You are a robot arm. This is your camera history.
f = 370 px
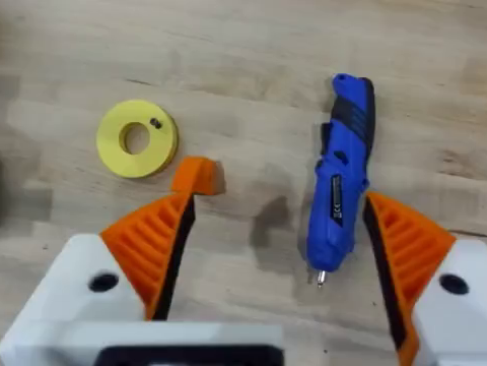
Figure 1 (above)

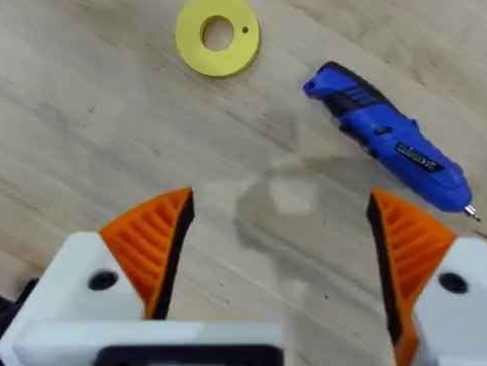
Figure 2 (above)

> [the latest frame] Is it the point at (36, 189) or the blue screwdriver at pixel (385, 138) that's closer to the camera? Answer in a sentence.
That would be the blue screwdriver at pixel (385, 138).
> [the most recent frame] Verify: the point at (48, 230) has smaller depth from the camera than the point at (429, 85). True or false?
False
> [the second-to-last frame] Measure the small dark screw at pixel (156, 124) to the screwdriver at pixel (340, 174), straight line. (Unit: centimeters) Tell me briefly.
Looks like 20.7 cm.
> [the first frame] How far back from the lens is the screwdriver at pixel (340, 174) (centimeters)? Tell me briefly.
About 36.3 cm.
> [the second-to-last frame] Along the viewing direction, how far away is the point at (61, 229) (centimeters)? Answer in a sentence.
It's about 44.7 cm away.
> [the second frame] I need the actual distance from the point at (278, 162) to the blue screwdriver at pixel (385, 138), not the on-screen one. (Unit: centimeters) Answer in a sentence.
They're about 11.7 cm apart.
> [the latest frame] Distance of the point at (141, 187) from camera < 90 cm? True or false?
True
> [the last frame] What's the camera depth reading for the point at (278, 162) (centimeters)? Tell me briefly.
About 41.0 cm.
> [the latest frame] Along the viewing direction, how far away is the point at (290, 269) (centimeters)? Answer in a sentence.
It's about 41.7 cm away.
